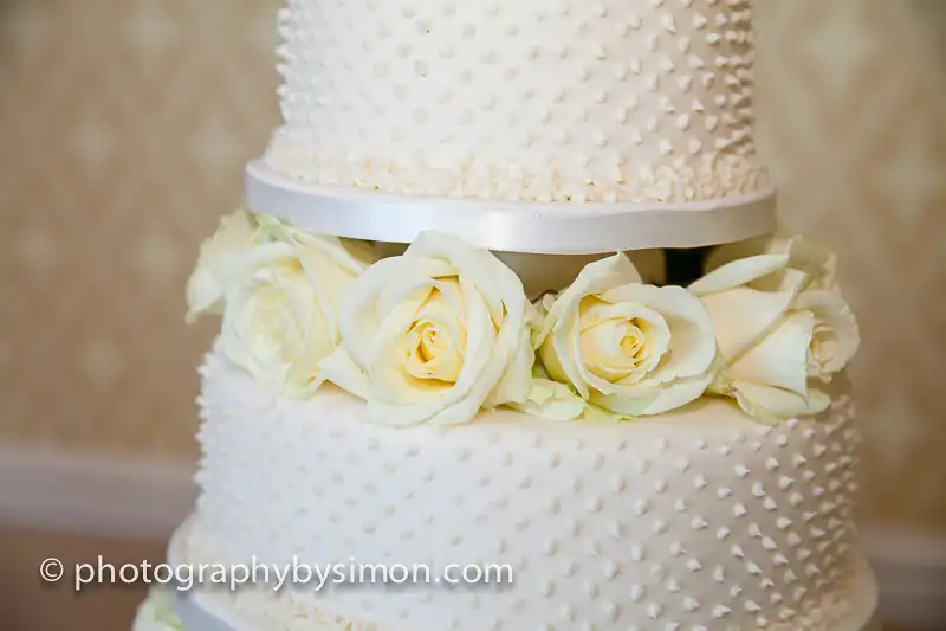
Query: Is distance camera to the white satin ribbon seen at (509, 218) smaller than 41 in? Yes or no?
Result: Yes
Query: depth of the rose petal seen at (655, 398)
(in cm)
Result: 53.2
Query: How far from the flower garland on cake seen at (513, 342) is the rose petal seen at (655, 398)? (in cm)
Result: 5.7
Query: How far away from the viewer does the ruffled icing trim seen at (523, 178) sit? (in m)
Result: 0.532
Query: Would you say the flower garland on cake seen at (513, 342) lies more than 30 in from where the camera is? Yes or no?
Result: No
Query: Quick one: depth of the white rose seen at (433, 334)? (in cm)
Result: 52.5
